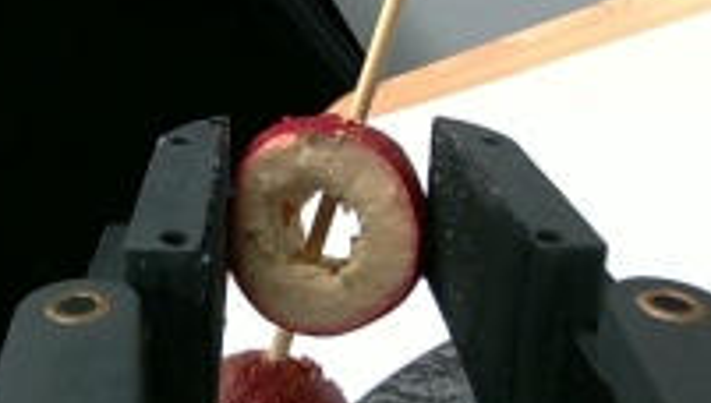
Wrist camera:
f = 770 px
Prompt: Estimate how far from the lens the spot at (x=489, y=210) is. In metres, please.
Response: 0.088 metres.

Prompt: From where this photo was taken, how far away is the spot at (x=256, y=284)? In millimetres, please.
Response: 111 millimetres.

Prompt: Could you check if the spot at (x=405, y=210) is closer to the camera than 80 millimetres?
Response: No.

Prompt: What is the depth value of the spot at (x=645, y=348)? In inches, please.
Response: 2.7 inches.

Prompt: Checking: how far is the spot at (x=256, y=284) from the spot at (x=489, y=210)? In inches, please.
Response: 1.5 inches.

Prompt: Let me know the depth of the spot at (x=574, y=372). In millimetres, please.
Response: 80 millimetres.

